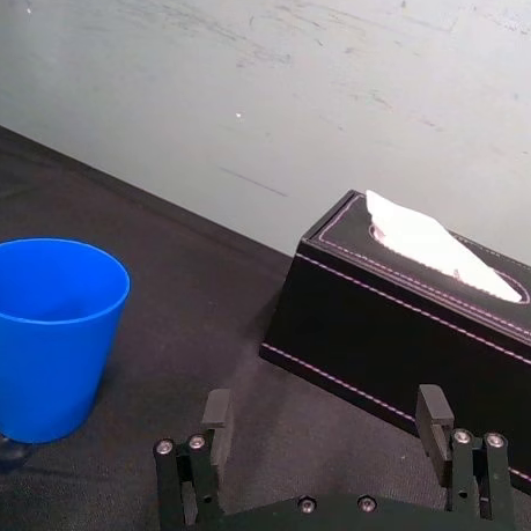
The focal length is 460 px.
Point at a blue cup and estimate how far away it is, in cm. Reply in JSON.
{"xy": [45, 299], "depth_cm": 22.9}
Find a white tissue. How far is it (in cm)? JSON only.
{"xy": [413, 235], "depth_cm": 30.3}
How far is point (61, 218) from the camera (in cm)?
38.4
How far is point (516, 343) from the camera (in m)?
0.25
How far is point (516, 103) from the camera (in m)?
0.55
